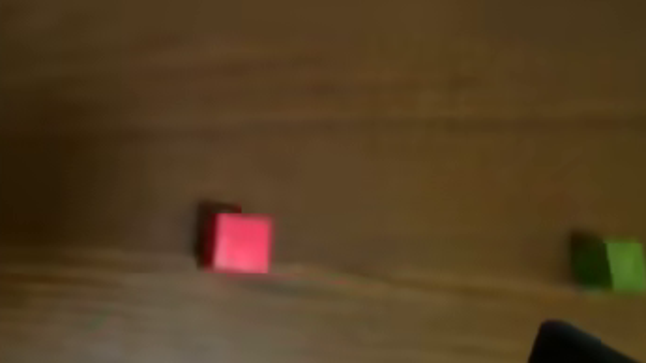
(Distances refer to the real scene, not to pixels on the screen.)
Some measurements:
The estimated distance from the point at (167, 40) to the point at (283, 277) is 145 mm.
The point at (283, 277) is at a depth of 321 mm.
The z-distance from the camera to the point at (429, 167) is 380 mm.
